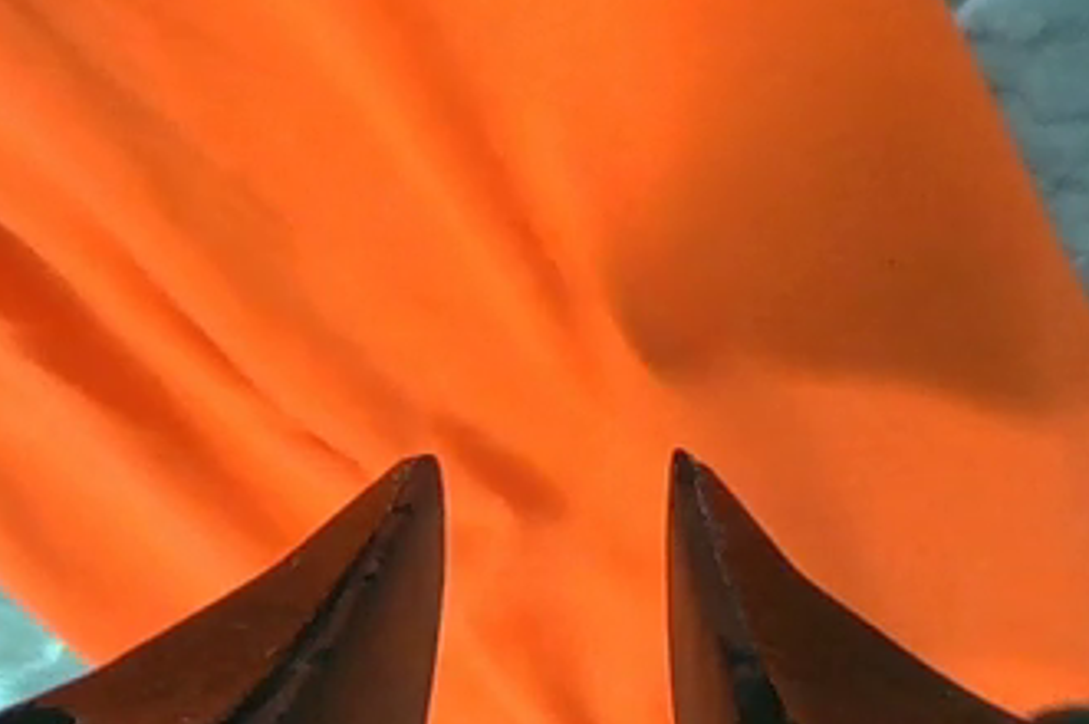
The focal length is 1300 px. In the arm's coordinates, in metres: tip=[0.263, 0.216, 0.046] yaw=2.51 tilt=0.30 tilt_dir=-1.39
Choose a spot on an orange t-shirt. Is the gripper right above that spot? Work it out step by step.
Orange t-shirt: at (222, 24)
Spot straight below the gripper: (608, 325)
Gap right in the image ≈ -0.048 m
Gap up in the image ≈ 0.039 m
Image right, in the arm's axes = (cos(yaw), sin(yaw)) = (cos(2.51), sin(2.51)) = (-0.807, 0.590)
Image up, in the arm's axes = (-sin(yaw), cos(yaw)) = (-0.590, -0.807)
Move = gap right · image right + gap up · image up = -0.048 · (-0.807, 0.590) + 0.039 · (-0.590, -0.807) = (0.016, -0.060) m
New position = tip + move = (0.263, 0.216) + (0.016, -0.060) = (0.279, 0.156) m
Distance to move = √(0.016² + (-0.060)²) = 0.062 m
Lined up (within 0.02 m)? 0.062 ≥ 0.02, so no
